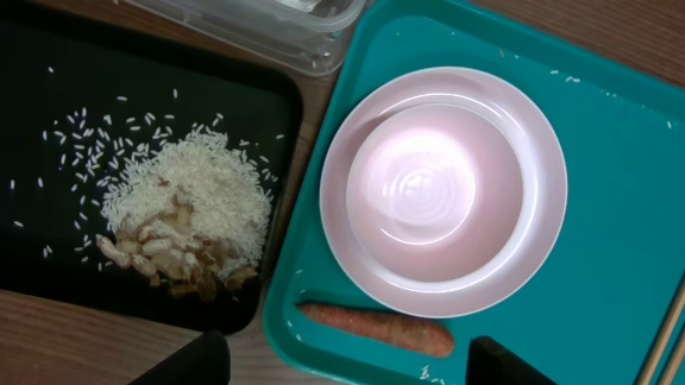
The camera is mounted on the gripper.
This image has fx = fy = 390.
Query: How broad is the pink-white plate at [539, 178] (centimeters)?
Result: 18.7
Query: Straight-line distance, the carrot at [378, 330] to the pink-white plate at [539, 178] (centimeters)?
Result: 17.1
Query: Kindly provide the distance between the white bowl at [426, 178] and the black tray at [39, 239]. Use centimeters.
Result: 29.7
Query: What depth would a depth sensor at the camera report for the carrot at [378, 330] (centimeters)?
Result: 29.7
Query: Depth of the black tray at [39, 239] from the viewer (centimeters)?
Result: 29.0
